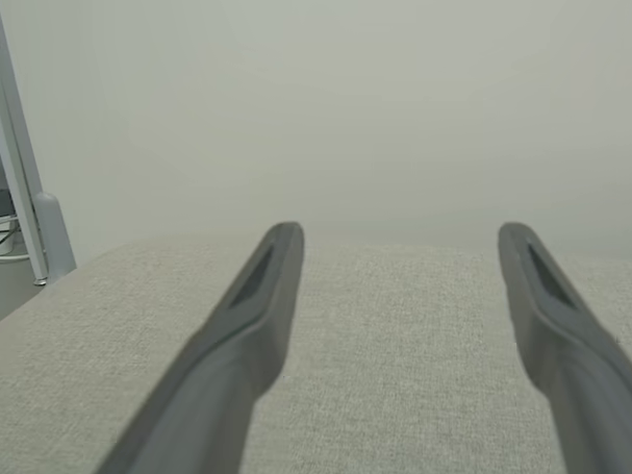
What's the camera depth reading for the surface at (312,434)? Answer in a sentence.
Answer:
That's 27.0 cm.
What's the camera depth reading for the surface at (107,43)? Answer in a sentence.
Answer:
That's 77.0 cm.
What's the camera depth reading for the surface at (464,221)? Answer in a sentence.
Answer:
That's 72.6 cm.
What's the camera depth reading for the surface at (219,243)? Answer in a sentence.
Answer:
That's 50.2 cm.
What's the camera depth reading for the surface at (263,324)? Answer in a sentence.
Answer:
That's 8.4 cm.
